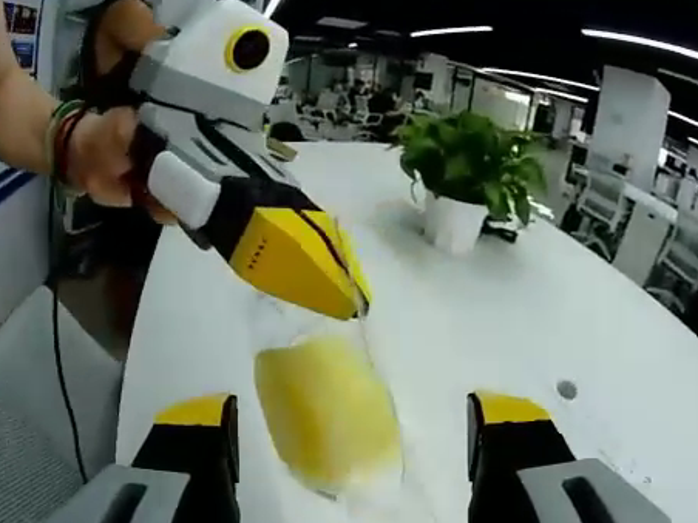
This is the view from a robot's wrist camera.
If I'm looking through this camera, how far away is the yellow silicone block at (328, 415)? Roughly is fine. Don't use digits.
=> one hundred twenty-six millimetres
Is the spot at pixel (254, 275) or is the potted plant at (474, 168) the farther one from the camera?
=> the potted plant at (474, 168)
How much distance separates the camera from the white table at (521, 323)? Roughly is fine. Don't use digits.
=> five hundred twenty-three millimetres
